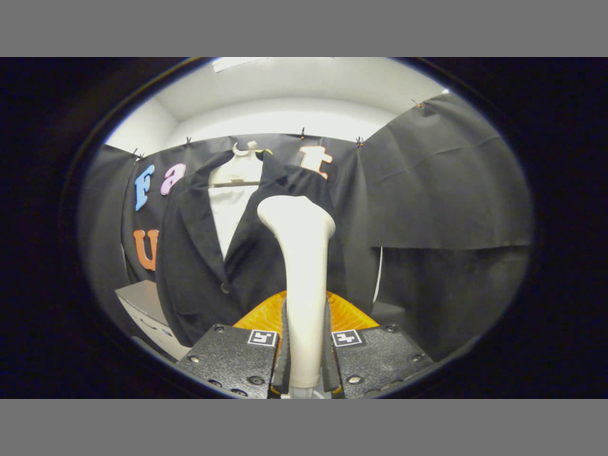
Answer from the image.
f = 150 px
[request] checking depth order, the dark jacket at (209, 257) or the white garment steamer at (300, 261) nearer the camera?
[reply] white garment steamer
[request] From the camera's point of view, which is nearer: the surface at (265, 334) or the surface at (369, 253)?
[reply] surface at (265, 334)
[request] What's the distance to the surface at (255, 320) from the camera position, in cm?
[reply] 8.3
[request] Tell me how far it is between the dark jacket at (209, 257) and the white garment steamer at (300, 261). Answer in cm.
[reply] 20.2
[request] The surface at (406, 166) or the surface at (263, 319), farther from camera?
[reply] surface at (406, 166)
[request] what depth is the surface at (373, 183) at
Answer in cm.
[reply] 73.9
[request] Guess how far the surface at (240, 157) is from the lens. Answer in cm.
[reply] 31.3
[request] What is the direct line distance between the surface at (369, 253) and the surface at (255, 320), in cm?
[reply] 78.9
